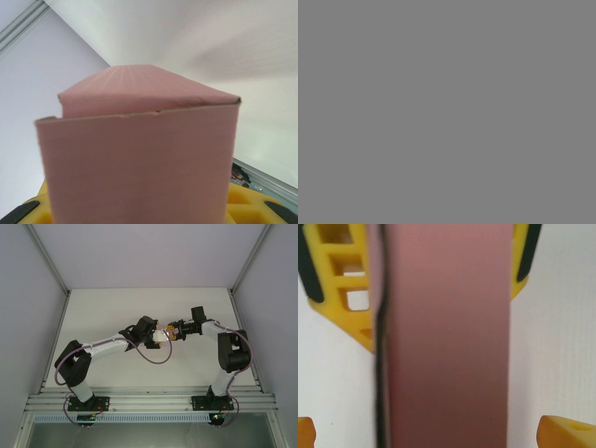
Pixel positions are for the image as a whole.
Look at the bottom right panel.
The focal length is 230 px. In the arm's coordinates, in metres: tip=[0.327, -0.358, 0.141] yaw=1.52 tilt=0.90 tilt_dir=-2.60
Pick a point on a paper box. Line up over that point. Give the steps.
Paper box: at (448, 350)
Where the gripper would land: (508, 415)
Error right in the image ≈ 0.029 m (measured in the arm's xy plane; from this camera angle, the point appears left of the landing spot)
Error up in the image ≈ 0.023 m
Image right, in the arm's axes = (cos(yaw), sin(yaw)) = (cos(1.52), sin(1.52)) = (0.051, 0.999)
Image up, in the arm's axes = (-sin(yaw), cos(yaw)) = (-0.999, 0.051)
Move = error right * image right + error up * image up = 0.029 * (0.051, 0.999) + 0.023 * (-0.999, 0.051) = (-0.021, 0.030) m
Goal = tip + move = (0.327, -0.358) + (-0.021, 0.030) = (0.306, -0.328) m
Distance to move = sqrt((-0.021)^2 + 0.030^2) = 0.037 m
Lined up to begin with (within 0.02 m)? 0.037 >= 0.02, so no
